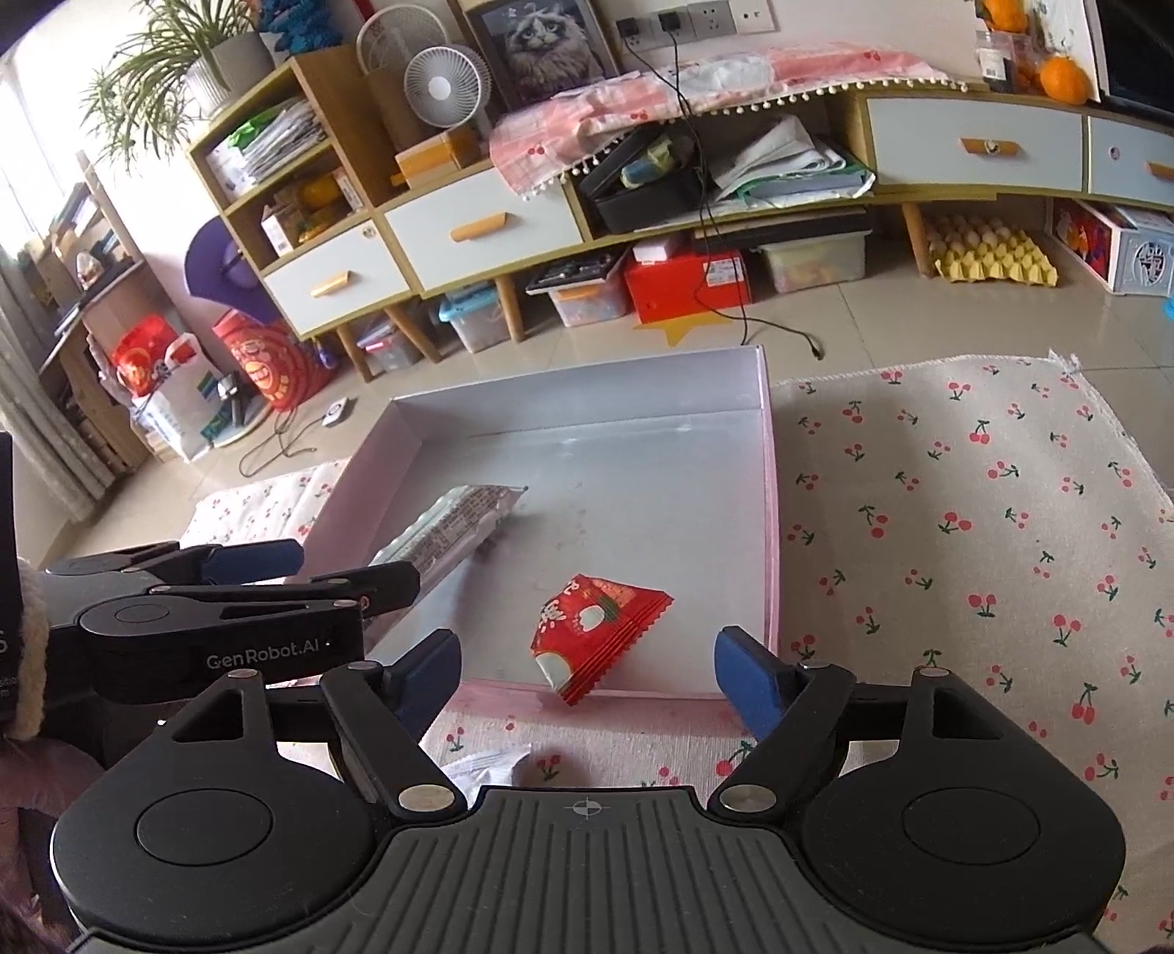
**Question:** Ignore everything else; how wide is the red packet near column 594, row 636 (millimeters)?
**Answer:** 43 millimeters

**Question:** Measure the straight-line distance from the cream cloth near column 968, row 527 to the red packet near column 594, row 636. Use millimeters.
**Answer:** 181 millimeters

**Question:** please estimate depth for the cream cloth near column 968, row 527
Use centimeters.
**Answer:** 21.2 centimeters

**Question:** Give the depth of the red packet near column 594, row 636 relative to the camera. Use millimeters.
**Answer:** 186 millimeters

